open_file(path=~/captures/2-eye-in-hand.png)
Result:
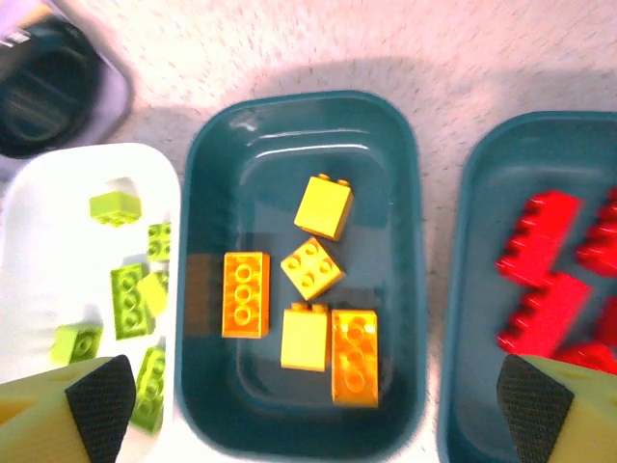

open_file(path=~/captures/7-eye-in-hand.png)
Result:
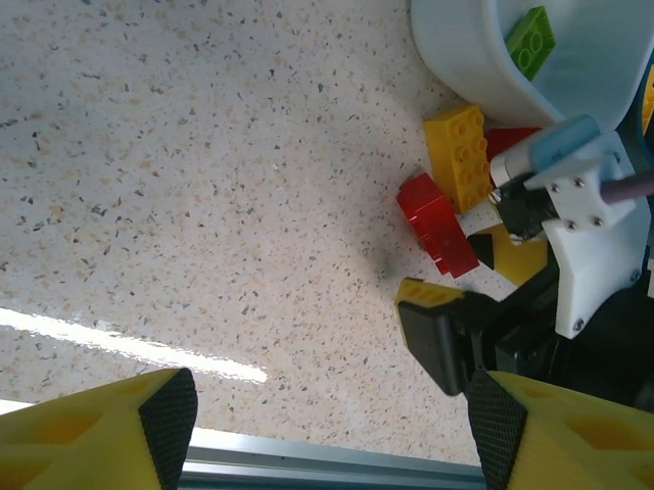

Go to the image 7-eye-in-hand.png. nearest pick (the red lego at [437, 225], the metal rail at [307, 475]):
red lego
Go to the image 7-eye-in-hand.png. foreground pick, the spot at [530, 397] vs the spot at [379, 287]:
spot at [530, 397]
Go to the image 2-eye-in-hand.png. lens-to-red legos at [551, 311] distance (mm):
236
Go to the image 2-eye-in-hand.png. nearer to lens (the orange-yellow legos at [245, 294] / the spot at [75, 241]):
orange-yellow legos at [245, 294]
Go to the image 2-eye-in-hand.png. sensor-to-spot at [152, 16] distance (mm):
388
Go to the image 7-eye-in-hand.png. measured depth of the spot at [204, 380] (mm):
210
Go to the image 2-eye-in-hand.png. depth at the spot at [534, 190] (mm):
283
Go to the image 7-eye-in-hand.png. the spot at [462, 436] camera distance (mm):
357
